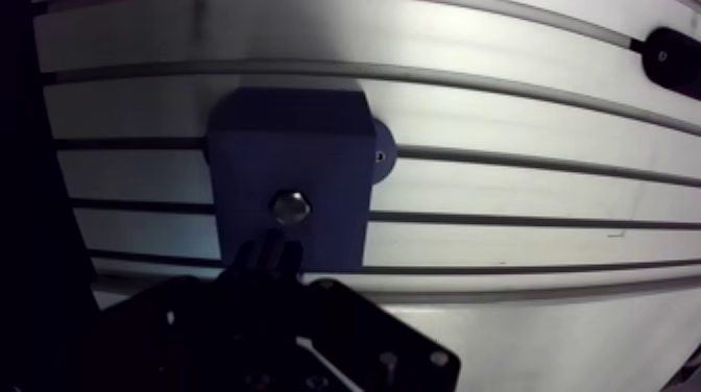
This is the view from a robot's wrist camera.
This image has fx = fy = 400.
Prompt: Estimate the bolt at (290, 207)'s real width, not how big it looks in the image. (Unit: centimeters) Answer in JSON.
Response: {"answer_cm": 1.8}

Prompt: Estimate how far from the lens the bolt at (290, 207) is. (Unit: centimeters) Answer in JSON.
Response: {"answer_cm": 18.4}

